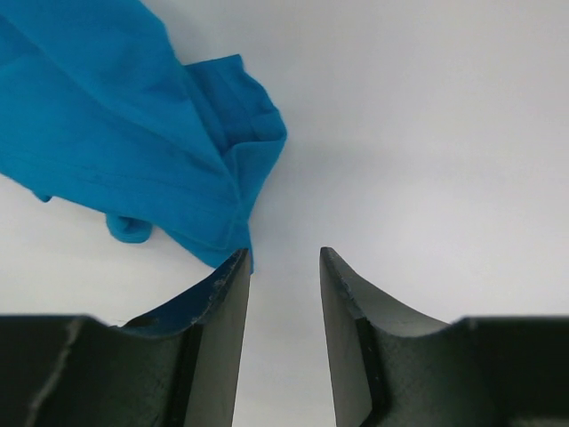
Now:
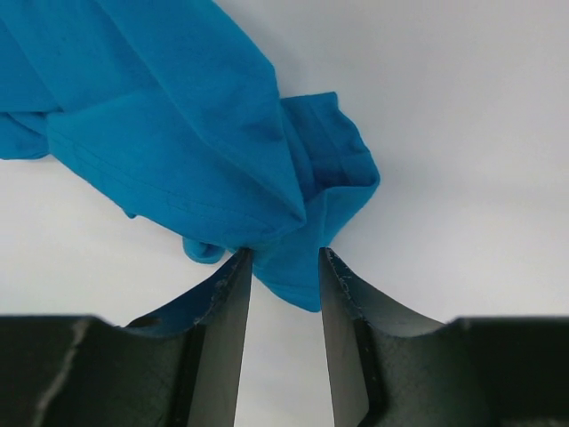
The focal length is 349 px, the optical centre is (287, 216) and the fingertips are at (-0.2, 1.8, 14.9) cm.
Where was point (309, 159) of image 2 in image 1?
[221, 124]
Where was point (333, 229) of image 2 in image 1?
[253, 191]
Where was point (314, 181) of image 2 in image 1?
[228, 144]
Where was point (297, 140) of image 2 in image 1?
[206, 105]
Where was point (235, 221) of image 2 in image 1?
[154, 189]
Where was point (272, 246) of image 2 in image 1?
[200, 214]
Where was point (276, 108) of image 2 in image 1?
[174, 68]
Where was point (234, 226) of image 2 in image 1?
[154, 195]
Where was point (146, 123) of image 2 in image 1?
[40, 93]
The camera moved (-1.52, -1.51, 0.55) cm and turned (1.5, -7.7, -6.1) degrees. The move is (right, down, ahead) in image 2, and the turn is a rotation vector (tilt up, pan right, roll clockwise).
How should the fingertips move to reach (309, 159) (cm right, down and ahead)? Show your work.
Match in image 1: (221, 124)
Lens distortion: small
With the camera's turn undone = (221, 124) rotated by (-1.5, 7.7, 6.1) degrees = (278, 131)
Disparity in x = 278 - 309 = -31 px
Pixels from centre = 278 - 287 = -9 px
Depth = (focal length * move right - pixels from centre * move ahead) / disparity = (349 * (-1.52) - (-9) * 0.55) / (-31) = (-530.48 - (-4.95)) / (-31) = -525.53 / (-31) = 17.0 cm
Right of the camera = (x - centre x) * depth / focal length = (309 - 287) * 17.0 / 349 = 1.1 cm
Down from the camera = (y - centre y) * depth / focal length = (159 - 216) * 17.0 / 349 = -2.8 cm
From the fingertips = (right, down, depth) - fingertips = (1.1, -2.8, 17.0) - (-0.2, 1.8, 14.9) = (1.3, -4.6, 2.1) cm
Would the fingertips close on that exact spot? no
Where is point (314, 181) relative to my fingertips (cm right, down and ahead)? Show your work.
Match in image 1: (228, 144)
Lens distortion: small
With the camera's turn undone = (228, 144) rotated by (-1.5, 7.7, 6.1) degrees = (283, 151)
Disparity in x = 283 - 314 = -31 px
Pixels from centre = 283 - 287 = -4 px
Depth = (focal length * move right - pixels from centre * move ahead) / disparity = (349 * (-1.52) - (-4) * 0.55) / (-31) = (-530.48 - (-2.2)) / (-31) = -528.28 / (-31) = 17.0 cm
Right of the camera = (x - centre x) * depth / focal length = (314 - 287) * 17.0 / 349 = 1.3 cm
Down from the camera = (y - centre y) * depth / focal length = (181 - 216) * 17.0 / 349 = -1.7 cm
From the fingertips = (right, down, depth) - fingertips = (1.3, -1.7, 17.0) - (-0.2, 1.8, 14.9) = (1.5, -3.5, 2.1) cm
Would the fingertips close on that exact spot? no
